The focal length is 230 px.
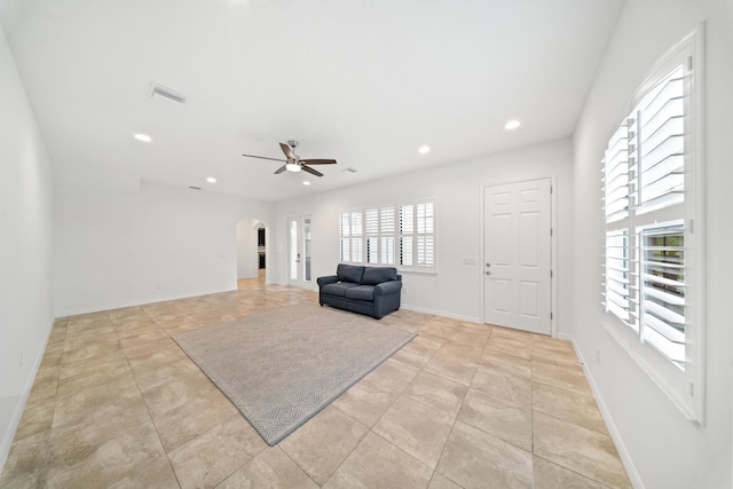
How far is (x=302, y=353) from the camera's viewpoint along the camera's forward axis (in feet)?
9.21

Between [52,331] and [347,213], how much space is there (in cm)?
532

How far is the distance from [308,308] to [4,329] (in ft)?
11.3

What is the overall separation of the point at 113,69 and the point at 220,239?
16.9 feet

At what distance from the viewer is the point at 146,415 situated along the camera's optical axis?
1820mm

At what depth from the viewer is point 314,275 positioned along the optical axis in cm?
653

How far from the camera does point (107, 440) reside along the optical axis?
159cm

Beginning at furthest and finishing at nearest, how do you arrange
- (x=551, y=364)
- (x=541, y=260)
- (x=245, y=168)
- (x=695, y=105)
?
(x=245, y=168)
(x=541, y=260)
(x=551, y=364)
(x=695, y=105)

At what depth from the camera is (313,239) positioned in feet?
21.4

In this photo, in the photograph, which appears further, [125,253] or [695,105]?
[125,253]

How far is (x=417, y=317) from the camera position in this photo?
4.10 meters

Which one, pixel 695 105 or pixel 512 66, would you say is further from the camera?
pixel 512 66

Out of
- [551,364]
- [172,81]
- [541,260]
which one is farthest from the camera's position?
[541,260]

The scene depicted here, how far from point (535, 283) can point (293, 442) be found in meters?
3.59

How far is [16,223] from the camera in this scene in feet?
6.63

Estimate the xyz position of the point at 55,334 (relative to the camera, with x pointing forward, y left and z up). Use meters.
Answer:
(3.47, 4.65, -1.35)

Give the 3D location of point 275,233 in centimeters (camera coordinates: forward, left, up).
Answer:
(773, 303, 38)

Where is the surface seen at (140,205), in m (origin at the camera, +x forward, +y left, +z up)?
(5.20, 5.06, 0.87)

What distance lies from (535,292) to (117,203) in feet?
26.4

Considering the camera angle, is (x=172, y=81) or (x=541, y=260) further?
(x=541, y=260)

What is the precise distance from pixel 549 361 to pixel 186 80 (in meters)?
4.64

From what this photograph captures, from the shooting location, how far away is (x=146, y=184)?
5273mm

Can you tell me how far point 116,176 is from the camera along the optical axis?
450 centimetres
